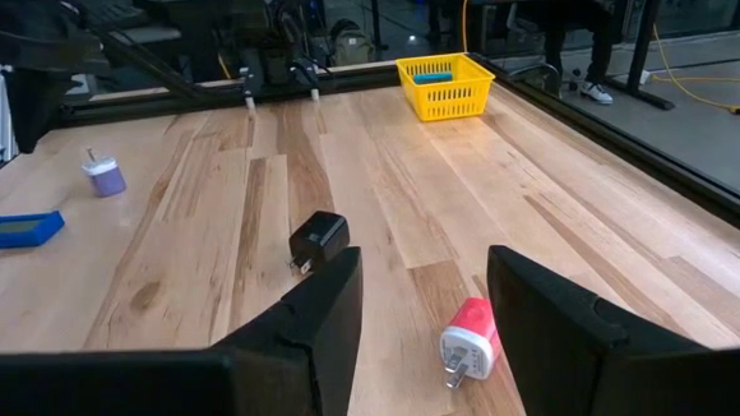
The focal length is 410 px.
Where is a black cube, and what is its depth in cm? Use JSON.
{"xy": [318, 237], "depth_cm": 31.2}
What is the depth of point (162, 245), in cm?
37.3
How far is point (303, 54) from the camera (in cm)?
70.1
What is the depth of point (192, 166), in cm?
52.3
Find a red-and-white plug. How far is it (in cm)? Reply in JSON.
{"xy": [468, 341], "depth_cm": 22.0}
